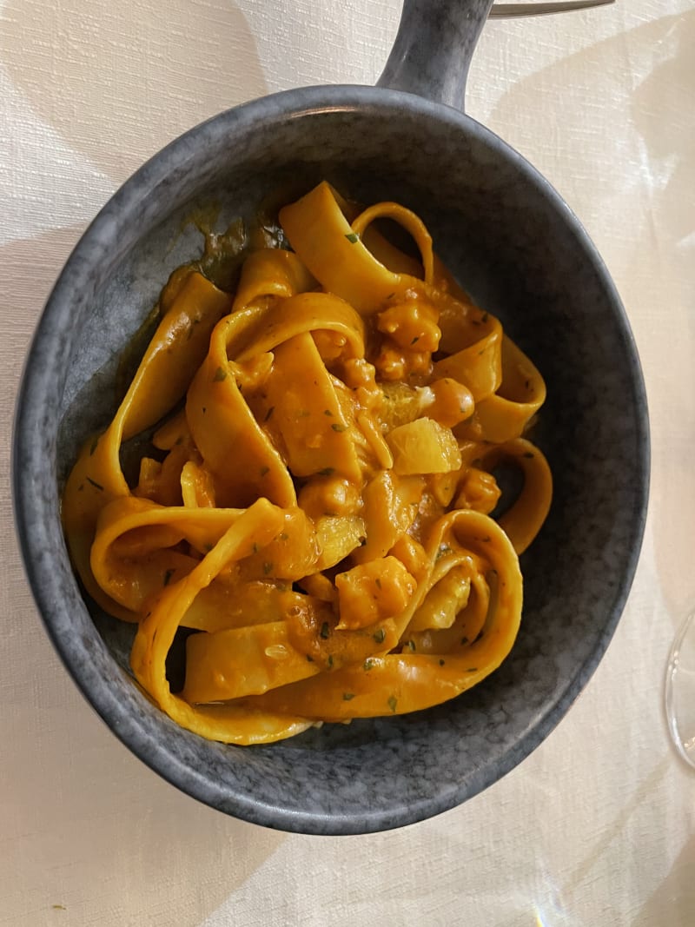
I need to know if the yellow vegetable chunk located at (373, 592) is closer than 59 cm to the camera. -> yes
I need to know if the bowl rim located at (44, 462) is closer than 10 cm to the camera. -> no
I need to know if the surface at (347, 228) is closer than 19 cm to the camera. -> no
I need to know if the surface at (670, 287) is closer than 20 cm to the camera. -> no
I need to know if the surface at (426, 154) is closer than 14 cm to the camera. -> no
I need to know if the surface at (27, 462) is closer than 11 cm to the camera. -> no
